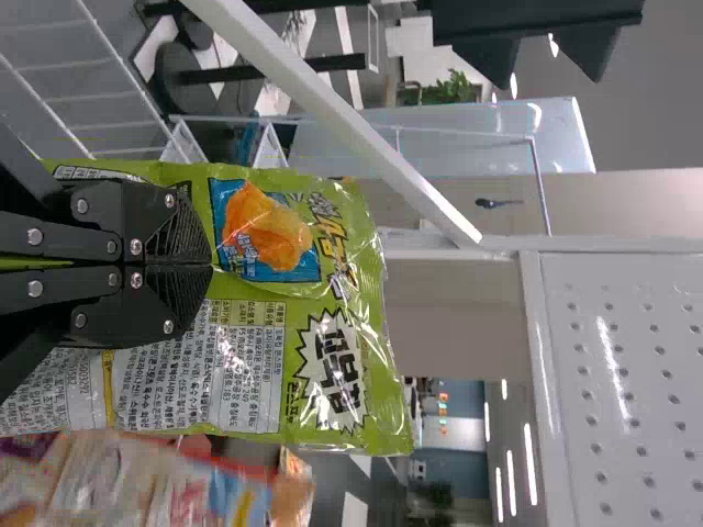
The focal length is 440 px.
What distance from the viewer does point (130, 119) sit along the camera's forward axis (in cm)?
176.8

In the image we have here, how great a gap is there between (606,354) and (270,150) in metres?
1.761

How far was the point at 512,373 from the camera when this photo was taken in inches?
76.25

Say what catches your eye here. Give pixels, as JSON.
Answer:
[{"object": "green bag", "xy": [368, 329]}]

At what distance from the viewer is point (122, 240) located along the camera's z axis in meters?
0.125

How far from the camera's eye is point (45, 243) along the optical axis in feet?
0.331

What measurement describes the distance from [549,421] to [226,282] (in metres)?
0.223

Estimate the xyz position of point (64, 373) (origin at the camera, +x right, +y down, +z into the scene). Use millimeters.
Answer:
(-102, 39, 149)

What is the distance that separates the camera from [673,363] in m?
0.278

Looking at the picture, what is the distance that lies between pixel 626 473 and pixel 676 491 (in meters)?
0.024

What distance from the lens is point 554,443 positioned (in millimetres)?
265

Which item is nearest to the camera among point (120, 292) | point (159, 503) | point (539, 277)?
point (120, 292)

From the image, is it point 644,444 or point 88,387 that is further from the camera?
point 644,444

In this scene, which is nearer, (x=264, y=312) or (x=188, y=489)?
(x=264, y=312)

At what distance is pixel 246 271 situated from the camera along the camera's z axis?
0.542 feet

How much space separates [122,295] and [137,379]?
0.143 feet

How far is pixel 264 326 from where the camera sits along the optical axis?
16.4 centimetres

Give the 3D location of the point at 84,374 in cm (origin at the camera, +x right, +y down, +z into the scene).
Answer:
(-9.5, 4.0, 15.0)
